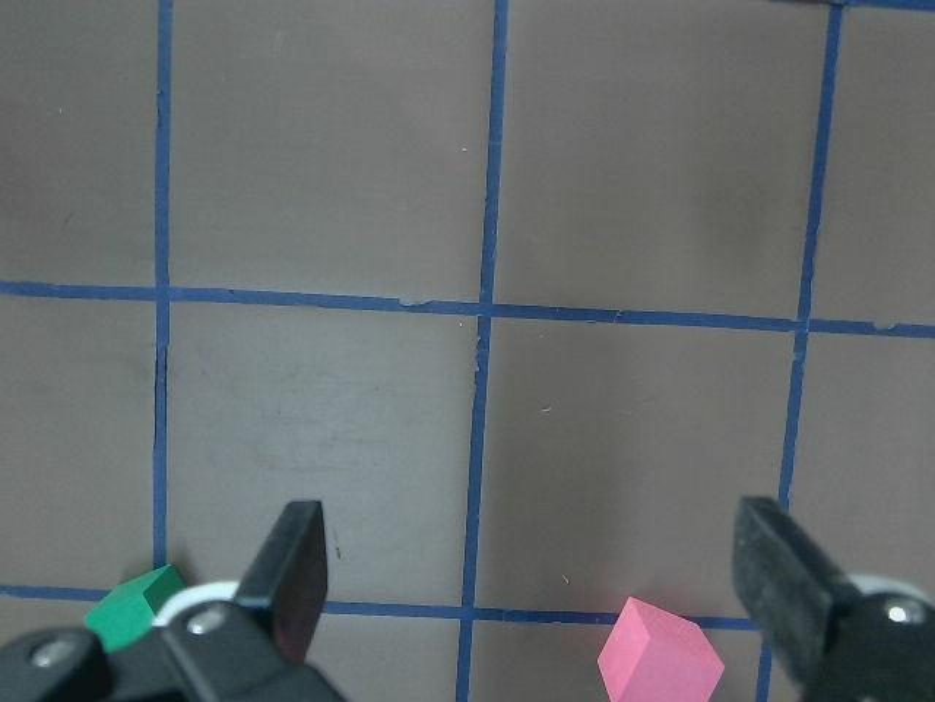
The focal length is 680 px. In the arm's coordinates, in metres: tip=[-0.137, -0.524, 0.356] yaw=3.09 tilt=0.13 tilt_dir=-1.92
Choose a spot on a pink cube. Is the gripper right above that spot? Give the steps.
Pink cube: at (658, 657)
Where the gripper would land: (488, 362)
Error right in the image ≈ 0.113 m
Error up in the image ≈ -0.201 m
Image right, in the arm's axes = (cos(yaw), sin(yaw)) = (cos(3.09), sin(3.09)) = (-0.999, 0.052)
Image up, in the arm's axes = (-sin(yaw), cos(yaw)) = (-0.052, -0.999)
Move = error right × image right + error up × image up = 0.113 × (-0.999, 0.052) + (-0.201) × (-0.052, -0.999) = (-0.102, 0.207) m
New position = tip + move = (-0.137, -0.524) + (-0.102, 0.207) = (-0.239, -0.317) m
Distance to move = √((-0.102)² + 0.207²) = 0.231 m
Lined up (within 0.02 m)? 0.231 ≥ 0.02, so no
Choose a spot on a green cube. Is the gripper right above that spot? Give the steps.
Green cube: at (121, 617)
Where the gripper would land: (488, 362)
Error right in the image ≈ -0.257 m
Error up in the image ≈ -0.166 m
Image right, in the arm's axes = (cos(yaw), sin(yaw)) = (cos(3.09), sin(3.09)) = (-0.999, 0.052)
Image up, in the arm's axes = (-sin(yaw), cos(yaw)) = (-0.052, -0.999)
Move = error right × image right + error up × image up = -0.257 × (-0.999, 0.052) + (-0.166) × (-0.052, -0.999) = (0.265, 0.152) m
New position = tip + move = (-0.137, -0.524) + (0.265, 0.152) = (0.128, -0.372) m
Distance to move = √(0.265² + 0.152²) = 0.305 m
Lined up (within 0.02 m)? 0.305 ≥ 0.02, so no
